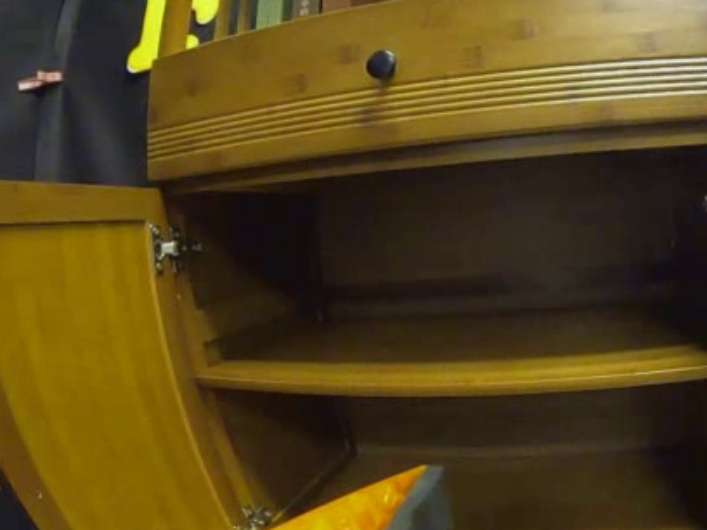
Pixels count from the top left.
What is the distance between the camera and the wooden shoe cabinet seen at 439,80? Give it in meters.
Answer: 0.428 meters
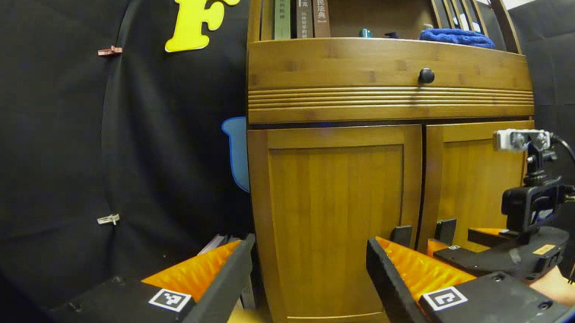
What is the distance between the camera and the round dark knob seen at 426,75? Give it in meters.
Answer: 0.311 meters
